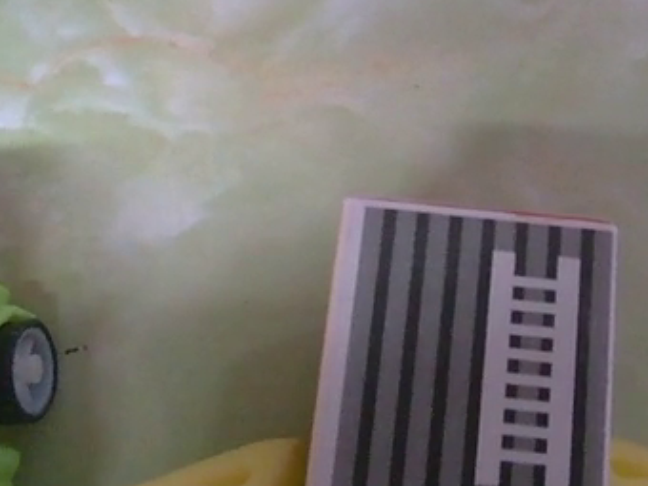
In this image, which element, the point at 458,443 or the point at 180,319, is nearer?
the point at 458,443

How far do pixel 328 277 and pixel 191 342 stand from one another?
0.02m

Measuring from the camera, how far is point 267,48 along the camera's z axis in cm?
11.3

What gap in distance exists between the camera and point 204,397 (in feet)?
0.34

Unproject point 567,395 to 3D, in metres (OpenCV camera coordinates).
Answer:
(0.022, 0.014, 0.065)

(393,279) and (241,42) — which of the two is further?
(241,42)

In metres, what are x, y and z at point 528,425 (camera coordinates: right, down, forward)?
(0.018, 0.016, 0.065)

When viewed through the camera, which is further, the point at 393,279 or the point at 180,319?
the point at 180,319

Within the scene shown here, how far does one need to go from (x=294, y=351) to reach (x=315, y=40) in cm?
4.6

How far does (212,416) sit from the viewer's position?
0.10 metres

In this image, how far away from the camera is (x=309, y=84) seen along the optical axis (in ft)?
0.36

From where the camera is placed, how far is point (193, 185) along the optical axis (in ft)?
0.36

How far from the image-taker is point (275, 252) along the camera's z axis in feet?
0.35

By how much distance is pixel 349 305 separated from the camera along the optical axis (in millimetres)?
70

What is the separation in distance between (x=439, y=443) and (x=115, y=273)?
59 mm

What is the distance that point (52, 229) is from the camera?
0.11 metres

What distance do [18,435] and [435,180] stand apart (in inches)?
2.58

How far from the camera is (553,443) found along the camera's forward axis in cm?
6.4

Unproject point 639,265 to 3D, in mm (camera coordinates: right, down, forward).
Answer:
(44, 3, 101)
